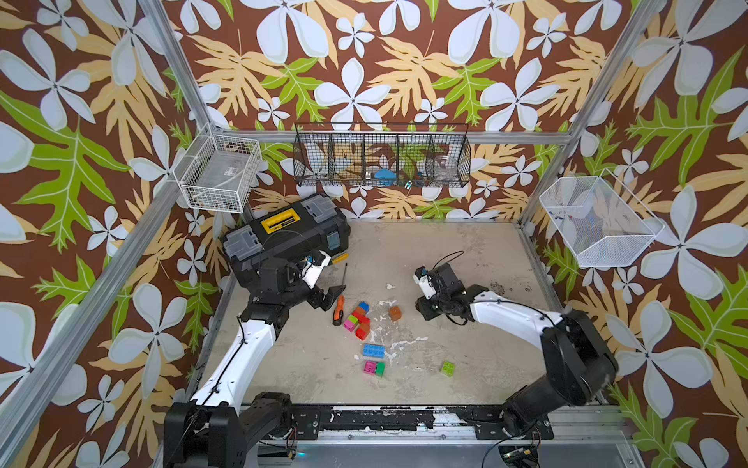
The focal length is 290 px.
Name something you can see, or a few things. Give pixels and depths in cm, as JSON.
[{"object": "red long lego brick", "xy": [362, 318], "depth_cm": 92.3}, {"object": "lime green lego brick", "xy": [448, 369], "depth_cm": 83.7}, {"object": "black wire basket", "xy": [401, 155], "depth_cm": 98.7}, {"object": "dark green lego brick", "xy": [380, 368], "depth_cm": 83.5}, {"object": "magenta lego brick", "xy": [369, 367], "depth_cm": 83.5}, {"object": "blue object in basket", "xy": [386, 177], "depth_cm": 96.1}]
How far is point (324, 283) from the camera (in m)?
1.036
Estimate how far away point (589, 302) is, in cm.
88.9
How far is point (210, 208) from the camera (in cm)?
81.5
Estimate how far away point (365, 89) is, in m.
0.850
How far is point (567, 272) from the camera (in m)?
0.995
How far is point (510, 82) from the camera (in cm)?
84.0
